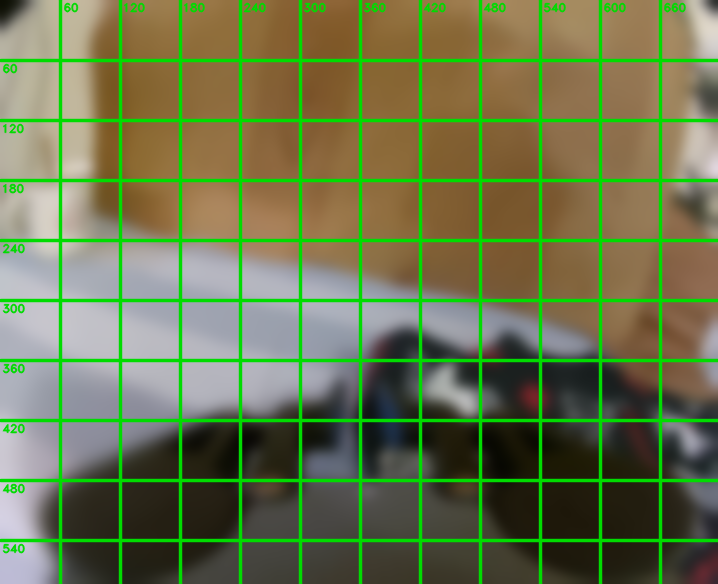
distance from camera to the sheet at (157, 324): 20.0 centimetres
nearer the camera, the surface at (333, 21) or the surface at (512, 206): the surface at (333, 21)
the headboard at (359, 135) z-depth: 29.4 centimetres
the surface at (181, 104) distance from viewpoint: 26.1 centimetres
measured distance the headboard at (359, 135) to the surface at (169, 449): 30.4 centimetres
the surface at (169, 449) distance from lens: 7.2 centimetres
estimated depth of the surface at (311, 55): 24.2 centimetres
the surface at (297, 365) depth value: 20.9 centimetres
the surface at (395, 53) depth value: 24.3 centimetres
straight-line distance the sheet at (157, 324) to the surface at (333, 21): 29.3 centimetres
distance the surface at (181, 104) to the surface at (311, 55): 14.4 centimetres
